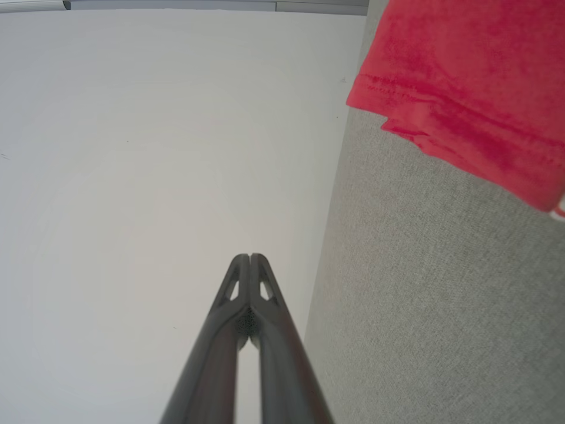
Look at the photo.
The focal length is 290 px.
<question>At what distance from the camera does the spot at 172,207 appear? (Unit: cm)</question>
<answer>about 56.4 cm</answer>
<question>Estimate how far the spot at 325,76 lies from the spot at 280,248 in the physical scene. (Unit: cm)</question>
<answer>about 35.1 cm</answer>
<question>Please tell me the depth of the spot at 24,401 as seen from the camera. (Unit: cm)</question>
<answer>about 70.5 cm</answer>
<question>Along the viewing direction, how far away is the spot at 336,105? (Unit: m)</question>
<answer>about 0.560 m</answer>
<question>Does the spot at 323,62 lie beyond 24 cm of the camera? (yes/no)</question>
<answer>yes</answer>
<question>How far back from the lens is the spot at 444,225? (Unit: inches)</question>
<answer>about 7.4 in</answer>
